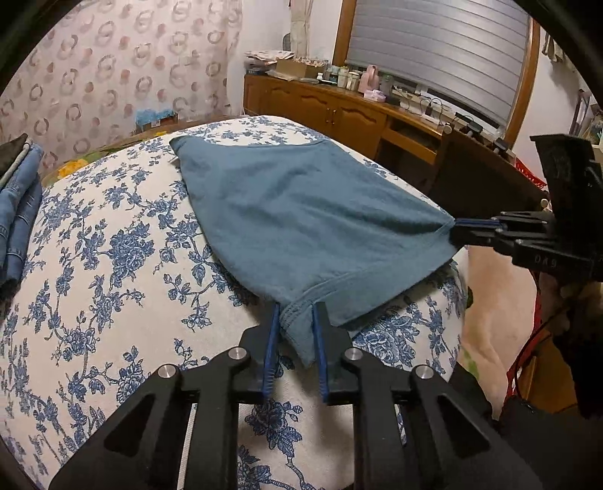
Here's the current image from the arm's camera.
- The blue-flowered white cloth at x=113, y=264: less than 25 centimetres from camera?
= Yep.
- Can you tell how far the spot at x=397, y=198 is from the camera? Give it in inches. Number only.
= 9.6
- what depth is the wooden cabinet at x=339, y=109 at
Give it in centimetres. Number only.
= 125.3
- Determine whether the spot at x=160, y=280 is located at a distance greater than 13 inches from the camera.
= Nope.
